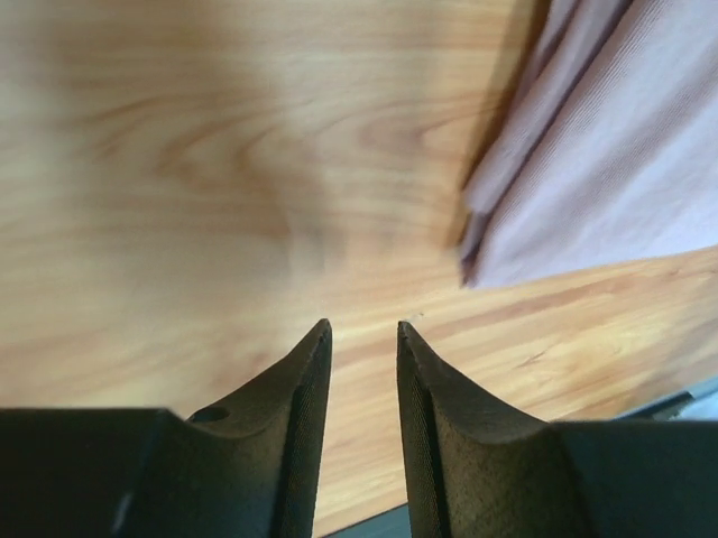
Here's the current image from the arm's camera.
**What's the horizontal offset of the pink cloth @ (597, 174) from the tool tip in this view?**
right: 3.5 inches

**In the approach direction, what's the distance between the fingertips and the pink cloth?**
2.2 inches

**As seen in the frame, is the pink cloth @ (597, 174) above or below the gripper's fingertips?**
above

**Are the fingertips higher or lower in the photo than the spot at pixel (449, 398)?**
higher

